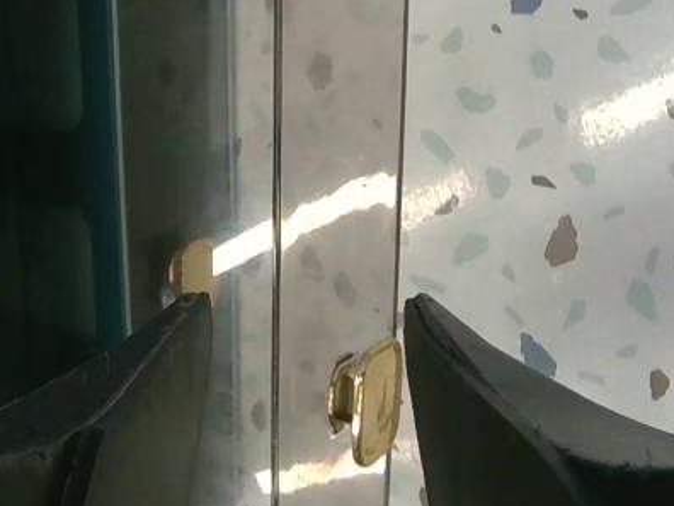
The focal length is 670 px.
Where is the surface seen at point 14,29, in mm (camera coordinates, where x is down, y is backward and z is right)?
(-110, -319, -160)

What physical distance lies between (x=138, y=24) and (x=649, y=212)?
0.774 feet

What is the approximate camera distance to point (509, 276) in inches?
11.93

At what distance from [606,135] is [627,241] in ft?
0.142

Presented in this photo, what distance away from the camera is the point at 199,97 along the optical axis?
1.144 feet

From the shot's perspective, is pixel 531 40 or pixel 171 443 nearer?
pixel 171 443

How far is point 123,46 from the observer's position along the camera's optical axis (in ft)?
0.972

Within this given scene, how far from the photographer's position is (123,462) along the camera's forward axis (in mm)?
83

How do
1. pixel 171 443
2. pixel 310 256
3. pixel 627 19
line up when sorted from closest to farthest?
pixel 171 443 → pixel 310 256 → pixel 627 19

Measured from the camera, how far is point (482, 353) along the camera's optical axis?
0.106 m

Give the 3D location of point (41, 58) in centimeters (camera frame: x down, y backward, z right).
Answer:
(-9.4, -31.6, -14.4)

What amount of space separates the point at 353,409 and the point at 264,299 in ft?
0.612

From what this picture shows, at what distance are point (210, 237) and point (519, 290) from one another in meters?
0.168

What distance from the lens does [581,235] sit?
0.927ft

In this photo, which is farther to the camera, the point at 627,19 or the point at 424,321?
the point at 627,19

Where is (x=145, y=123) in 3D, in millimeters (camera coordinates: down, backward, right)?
(-62, -315, -92)

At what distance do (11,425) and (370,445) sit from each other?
14.4cm

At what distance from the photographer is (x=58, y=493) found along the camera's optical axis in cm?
6.3

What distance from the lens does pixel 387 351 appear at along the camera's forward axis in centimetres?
21.0

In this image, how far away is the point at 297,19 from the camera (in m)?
0.164

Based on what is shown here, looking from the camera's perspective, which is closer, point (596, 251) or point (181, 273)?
point (596, 251)

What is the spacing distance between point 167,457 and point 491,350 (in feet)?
0.177

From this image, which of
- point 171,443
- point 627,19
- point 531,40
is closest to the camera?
point 171,443
